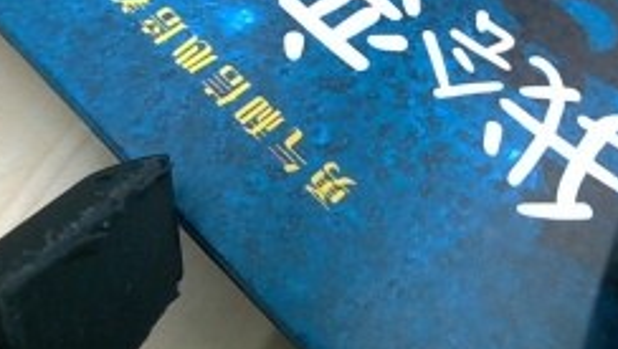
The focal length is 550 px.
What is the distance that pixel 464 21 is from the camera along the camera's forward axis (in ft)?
0.382

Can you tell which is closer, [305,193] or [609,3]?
[305,193]

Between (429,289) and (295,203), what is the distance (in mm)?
26

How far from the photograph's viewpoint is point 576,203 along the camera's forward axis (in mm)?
94

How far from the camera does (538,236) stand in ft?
0.302

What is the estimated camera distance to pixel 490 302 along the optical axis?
0.288 feet

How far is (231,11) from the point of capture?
0.113m

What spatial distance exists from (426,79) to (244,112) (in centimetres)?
3.6

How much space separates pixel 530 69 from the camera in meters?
0.110

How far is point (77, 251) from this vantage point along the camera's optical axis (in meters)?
0.066

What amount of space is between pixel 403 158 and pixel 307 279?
0.090ft

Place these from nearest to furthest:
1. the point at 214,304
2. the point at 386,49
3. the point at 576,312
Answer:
the point at 576,312
the point at 386,49
the point at 214,304

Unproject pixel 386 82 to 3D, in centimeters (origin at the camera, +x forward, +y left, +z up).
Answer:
(10.5, -1.5, 1.8)

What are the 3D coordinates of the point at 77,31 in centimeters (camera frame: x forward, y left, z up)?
(10.9, 4.3, 2.7)

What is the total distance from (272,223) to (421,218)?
25 mm

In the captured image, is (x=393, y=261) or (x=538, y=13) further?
(x=538, y=13)

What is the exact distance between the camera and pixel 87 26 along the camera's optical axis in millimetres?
109

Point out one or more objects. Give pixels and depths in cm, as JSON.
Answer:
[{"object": "dark blue book", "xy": [419, 112], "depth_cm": 10.2}]
